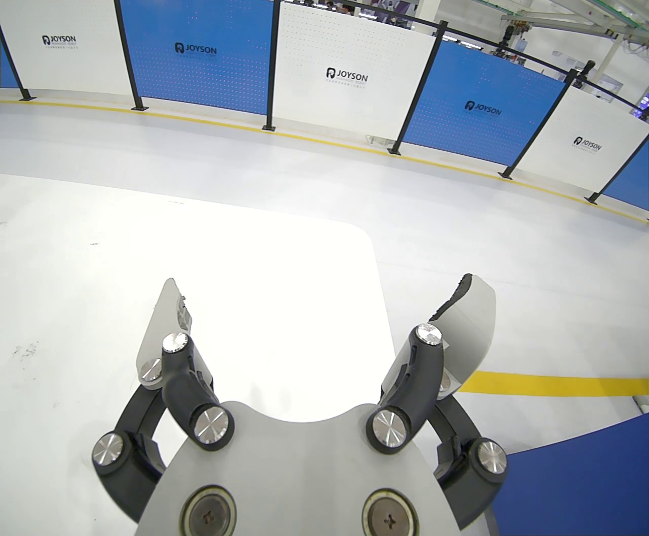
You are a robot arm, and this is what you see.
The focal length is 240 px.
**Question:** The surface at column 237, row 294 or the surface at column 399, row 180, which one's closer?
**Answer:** the surface at column 237, row 294

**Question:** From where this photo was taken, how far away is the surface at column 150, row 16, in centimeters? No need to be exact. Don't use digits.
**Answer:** one hundred ninety-nine centimetres

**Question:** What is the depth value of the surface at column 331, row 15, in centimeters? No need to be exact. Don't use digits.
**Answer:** one hundred ninety-three centimetres

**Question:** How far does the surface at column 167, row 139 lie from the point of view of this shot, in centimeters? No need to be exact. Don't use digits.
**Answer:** two hundred twelve centimetres

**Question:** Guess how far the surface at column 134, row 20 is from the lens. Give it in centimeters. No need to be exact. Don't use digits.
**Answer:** two hundred one centimetres

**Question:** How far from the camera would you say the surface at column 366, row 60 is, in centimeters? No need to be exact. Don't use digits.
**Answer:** two hundred fourteen centimetres

